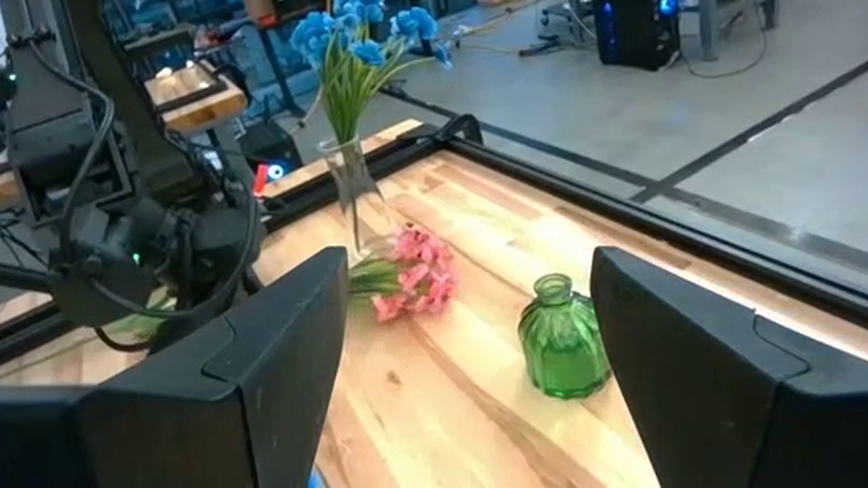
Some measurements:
In its own frame, the gripper should go toward the green vase by 84 millimetres to the right and 196 millimetres down.
Counting only the direction the gripper points, the green vase is ahead of the jaw tips by 205 millimetres.
